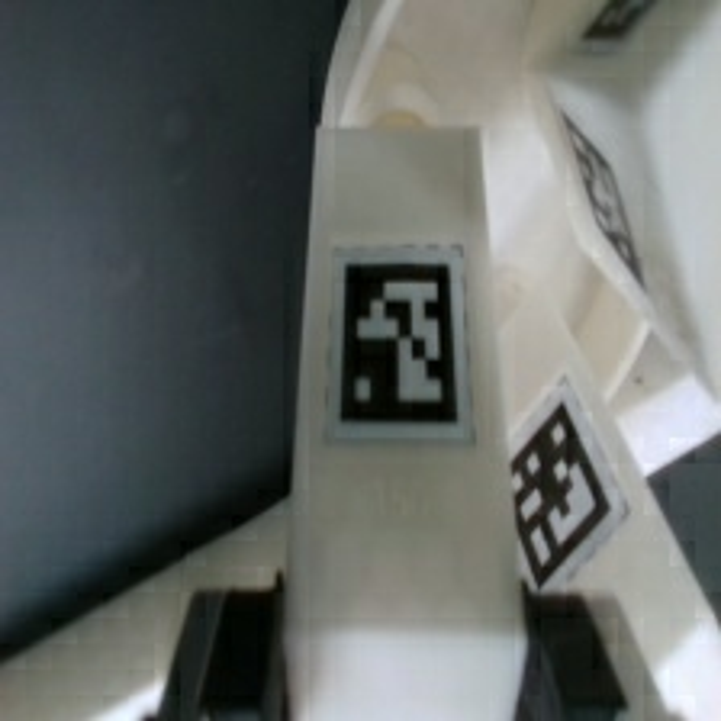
The depth of point <53, 329> is 15.7 centimeters.
The camera sees point <265, 275> at a depth of 16.4 centimeters.
From the lens, point <326, 107> is about 14.9 centimeters away.
The camera is separated from point <49, 339> by 15.8 centimeters.
Looking through the camera, point <24, 487> is about 17.1 centimeters away.
From where the picture was taken, point <500, 91> is about 13.2 centimeters away.
The estimated distance from point <49, 339> to point <542, 175> is 14.9 centimeters.
